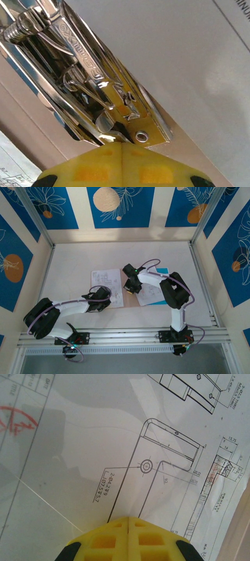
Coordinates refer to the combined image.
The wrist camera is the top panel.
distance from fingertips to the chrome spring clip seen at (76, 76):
40 mm
